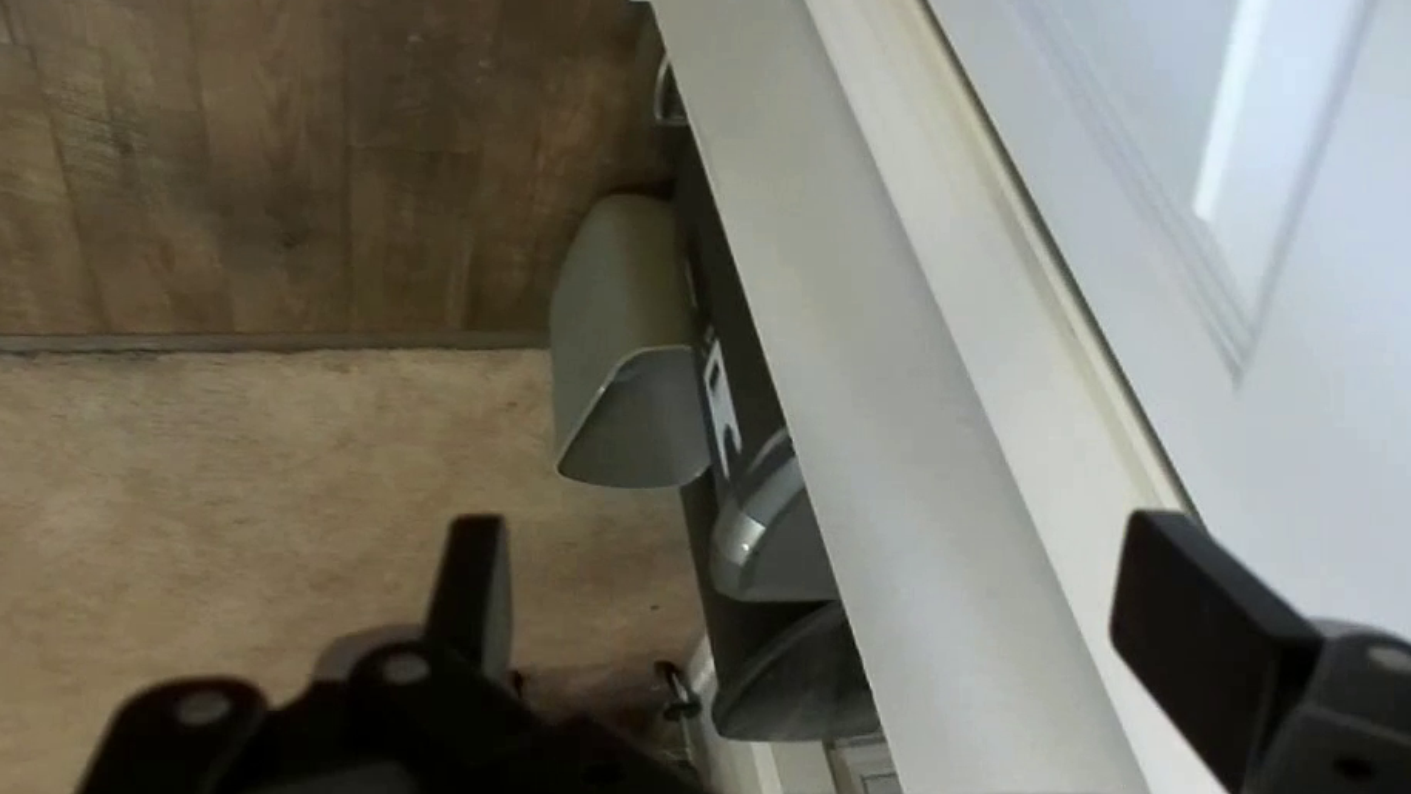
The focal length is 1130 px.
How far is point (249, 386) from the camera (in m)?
1.581
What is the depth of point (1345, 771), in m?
0.093
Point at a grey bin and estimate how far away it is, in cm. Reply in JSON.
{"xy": [622, 318], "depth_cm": 124.4}
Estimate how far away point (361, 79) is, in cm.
120.7
